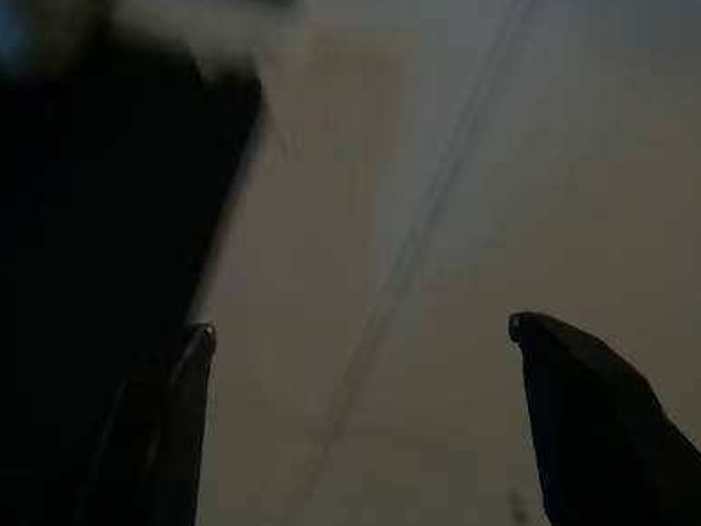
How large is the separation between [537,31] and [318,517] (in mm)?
568

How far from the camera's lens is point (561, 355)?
0.098m

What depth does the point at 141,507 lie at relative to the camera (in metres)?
0.073

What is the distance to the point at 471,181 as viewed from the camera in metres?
0.718

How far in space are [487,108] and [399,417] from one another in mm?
344

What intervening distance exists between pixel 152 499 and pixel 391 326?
0.698 metres

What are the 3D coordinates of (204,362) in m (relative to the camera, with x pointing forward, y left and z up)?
(0.102, 0.020, -0.014)

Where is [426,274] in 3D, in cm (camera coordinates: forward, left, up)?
(75.0, -7.6, -1.1)

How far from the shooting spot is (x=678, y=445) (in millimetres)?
81

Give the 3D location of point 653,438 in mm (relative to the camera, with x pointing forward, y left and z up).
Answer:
(82, -33, -19)

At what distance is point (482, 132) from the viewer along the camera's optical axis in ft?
2.297

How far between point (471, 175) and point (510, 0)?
0.163 m

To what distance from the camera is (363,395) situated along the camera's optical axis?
2.610ft

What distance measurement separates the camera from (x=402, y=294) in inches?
29.73

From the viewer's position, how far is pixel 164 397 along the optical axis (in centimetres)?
8.5

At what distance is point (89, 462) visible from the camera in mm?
76
